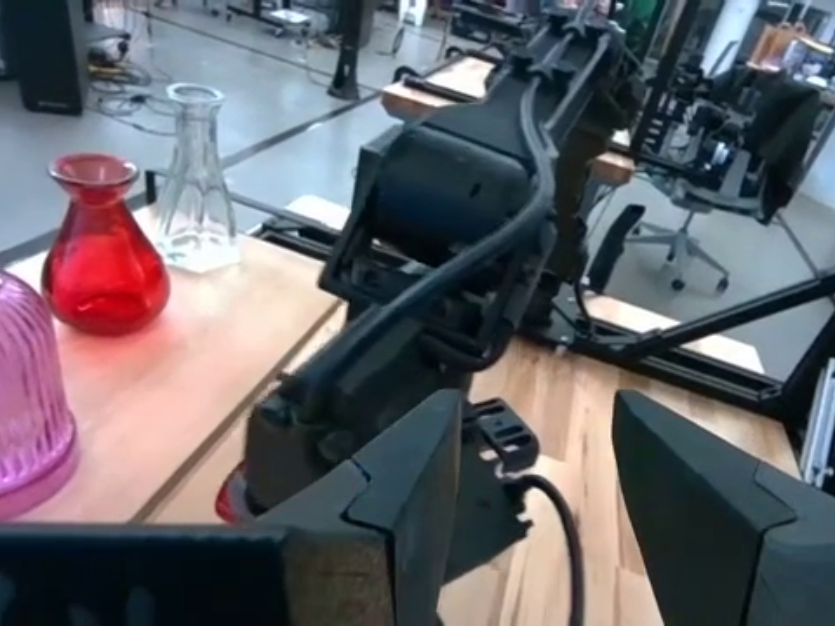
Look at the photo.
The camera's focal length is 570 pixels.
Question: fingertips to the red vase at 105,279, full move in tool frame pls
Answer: The gripper should go 24.8 cm left, 3.8 cm down and 23.0 cm forward.

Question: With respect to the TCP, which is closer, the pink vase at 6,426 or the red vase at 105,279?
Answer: The pink vase sits closer.

